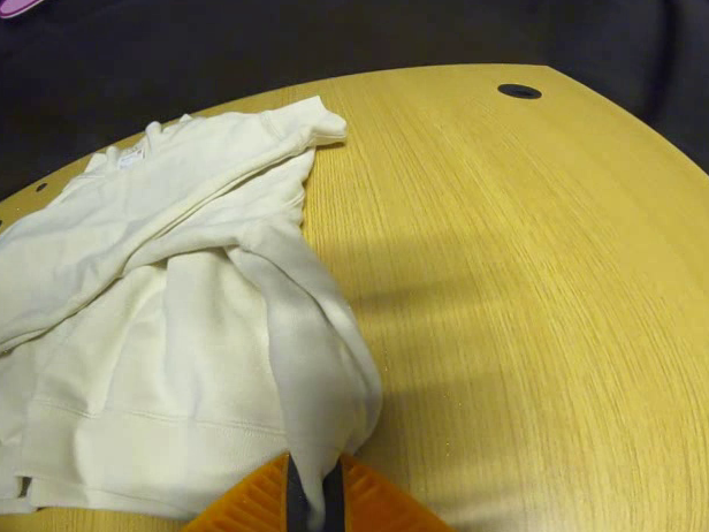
Let me know whether point (173, 425) is farther from the camera than 20 cm. Return a boolean.
False
distance camera point (197, 113)
Answer in a sentence.
The depth is 47.4 cm.
Say the depth of point (272, 213). Tell me briefly.
About 25.6 cm from the camera.
How far away from the viewer does point (504, 318) sit? Answer in a sentence.
I'd estimate 19.3 cm.
Guess how far point (74, 169) is from the lens. Tell me briefly.
46.3 cm, roughly.
What's the z-distance of point (33, 265) from the camera? Tell me briefly.
About 27.3 cm.
